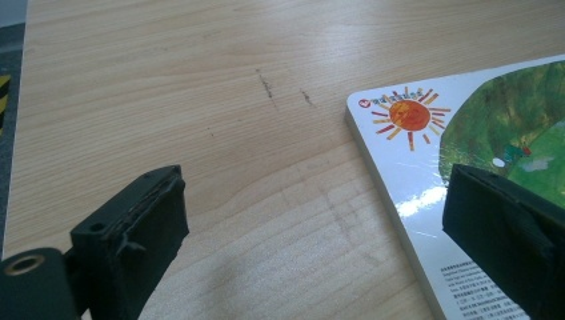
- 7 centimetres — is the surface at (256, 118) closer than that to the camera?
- Nope.
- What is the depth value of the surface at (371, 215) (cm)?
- 14.1 centimetres.
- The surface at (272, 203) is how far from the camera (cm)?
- 14.4 centimetres.
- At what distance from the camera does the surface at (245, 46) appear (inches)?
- 8.5 inches.
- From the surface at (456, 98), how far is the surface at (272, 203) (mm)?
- 122 millimetres.
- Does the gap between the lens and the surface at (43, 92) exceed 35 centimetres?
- Nope.
